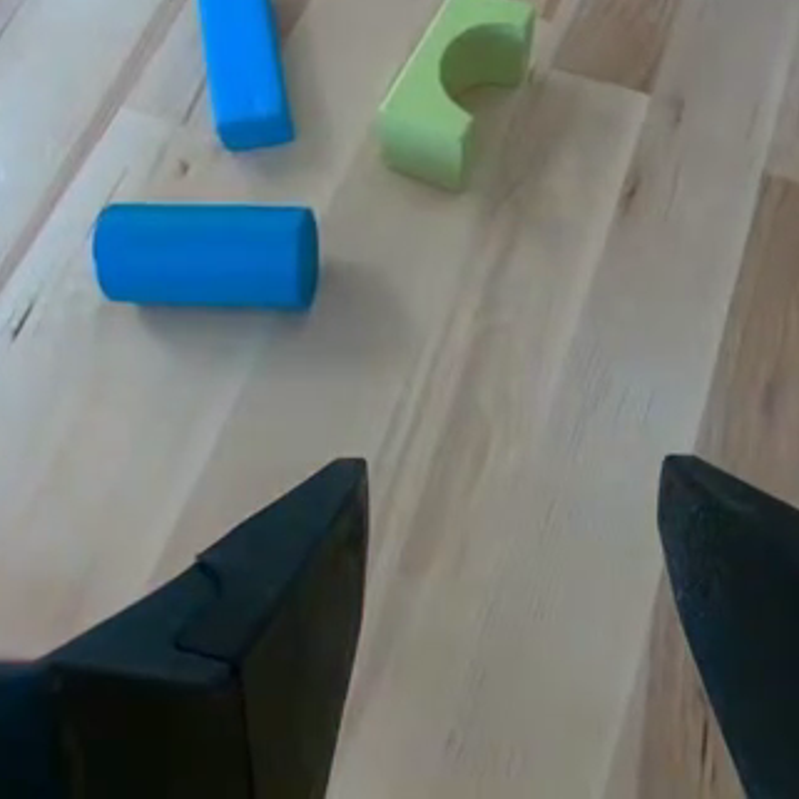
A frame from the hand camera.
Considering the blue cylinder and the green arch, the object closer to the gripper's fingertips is the blue cylinder.
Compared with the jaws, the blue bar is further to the left in the image.
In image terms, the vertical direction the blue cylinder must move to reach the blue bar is up.
